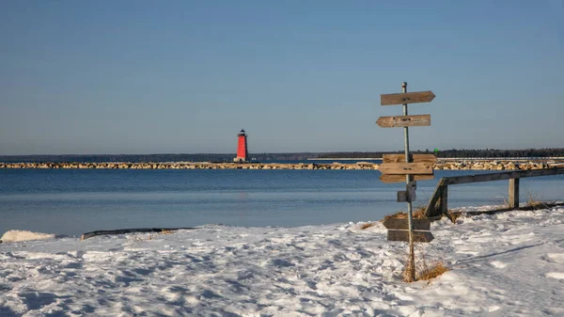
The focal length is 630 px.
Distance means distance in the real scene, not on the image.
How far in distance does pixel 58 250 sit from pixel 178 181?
56.4 m

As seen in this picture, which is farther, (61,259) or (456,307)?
(61,259)

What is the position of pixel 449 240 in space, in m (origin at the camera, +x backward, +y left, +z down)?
(-11.30, -3.01, 1.47)

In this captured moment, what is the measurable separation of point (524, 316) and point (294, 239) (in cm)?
600

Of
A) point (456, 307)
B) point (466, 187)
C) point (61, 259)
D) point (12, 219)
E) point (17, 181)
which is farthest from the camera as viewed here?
point (17, 181)

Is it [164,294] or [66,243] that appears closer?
[164,294]

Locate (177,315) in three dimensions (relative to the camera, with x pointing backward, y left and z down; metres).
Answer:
(-6.93, 1.15, 1.73)

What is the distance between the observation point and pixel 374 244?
11219mm

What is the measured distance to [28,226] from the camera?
75.6 feet

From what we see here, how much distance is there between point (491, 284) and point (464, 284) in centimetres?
31

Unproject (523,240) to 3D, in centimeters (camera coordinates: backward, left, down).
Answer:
(-1051, -402, 136)

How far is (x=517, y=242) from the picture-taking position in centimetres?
1042

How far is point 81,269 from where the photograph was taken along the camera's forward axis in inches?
362

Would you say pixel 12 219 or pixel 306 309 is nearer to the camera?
pixel 306 309

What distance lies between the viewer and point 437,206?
44.8ft

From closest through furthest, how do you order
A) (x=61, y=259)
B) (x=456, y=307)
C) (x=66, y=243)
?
(x=456, y=307) < (x=61, y=259) < (x=66, y=243)

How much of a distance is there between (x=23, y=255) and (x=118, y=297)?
4104 mm

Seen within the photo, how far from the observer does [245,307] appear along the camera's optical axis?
7328mm

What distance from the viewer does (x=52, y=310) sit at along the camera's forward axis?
22.6 feet

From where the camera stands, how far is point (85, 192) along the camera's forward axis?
157 feet

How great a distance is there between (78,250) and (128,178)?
66.7 metres

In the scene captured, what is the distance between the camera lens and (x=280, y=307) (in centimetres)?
731

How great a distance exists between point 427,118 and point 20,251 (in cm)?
749
